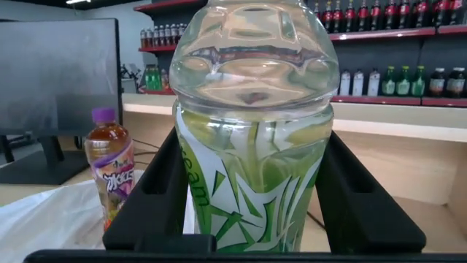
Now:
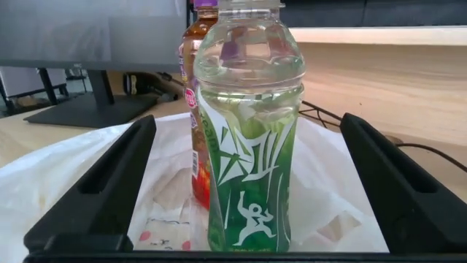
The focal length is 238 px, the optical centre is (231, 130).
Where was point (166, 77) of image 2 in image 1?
hidden
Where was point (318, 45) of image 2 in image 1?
hidden
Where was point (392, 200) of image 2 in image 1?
on the gripper
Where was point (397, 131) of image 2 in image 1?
hidden
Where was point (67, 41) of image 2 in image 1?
[20, 113]
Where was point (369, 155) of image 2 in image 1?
on the gripper
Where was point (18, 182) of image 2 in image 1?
out of view
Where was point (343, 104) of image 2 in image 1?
hidden
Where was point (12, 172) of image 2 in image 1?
out of view
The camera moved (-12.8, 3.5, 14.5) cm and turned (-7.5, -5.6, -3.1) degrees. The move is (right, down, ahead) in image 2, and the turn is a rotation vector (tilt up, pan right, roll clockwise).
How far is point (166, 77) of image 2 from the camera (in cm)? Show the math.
Same point in image 1: hidden, so can't triangulate
Depth by eye ≈ 64.8 cm
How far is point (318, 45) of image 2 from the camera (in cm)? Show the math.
Same point in image 1: hidden, so can't triangulate
Depth by eye ≈ 42.3 cm
